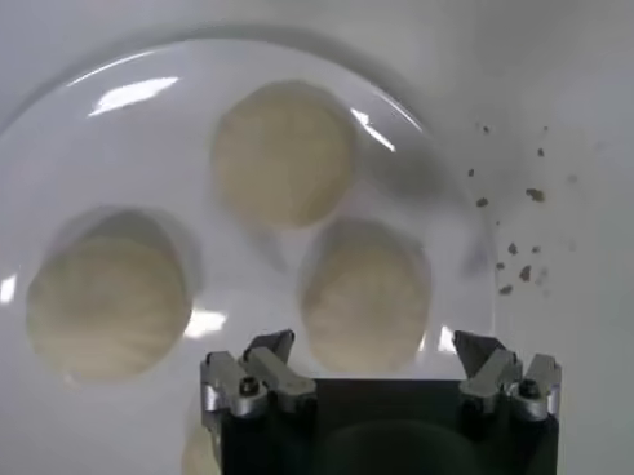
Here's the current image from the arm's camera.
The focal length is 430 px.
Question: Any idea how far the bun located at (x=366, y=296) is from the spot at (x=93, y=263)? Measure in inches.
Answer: around 6.2 in

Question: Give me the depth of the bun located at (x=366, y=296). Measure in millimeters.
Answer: around 277 mm

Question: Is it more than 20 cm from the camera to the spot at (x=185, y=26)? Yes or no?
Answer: yes

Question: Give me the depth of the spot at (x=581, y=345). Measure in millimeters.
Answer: around 309 mm

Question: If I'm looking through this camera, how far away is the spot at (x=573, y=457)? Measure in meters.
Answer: around 0.315 m

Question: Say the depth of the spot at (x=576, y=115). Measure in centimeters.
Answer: around 29.8 cm

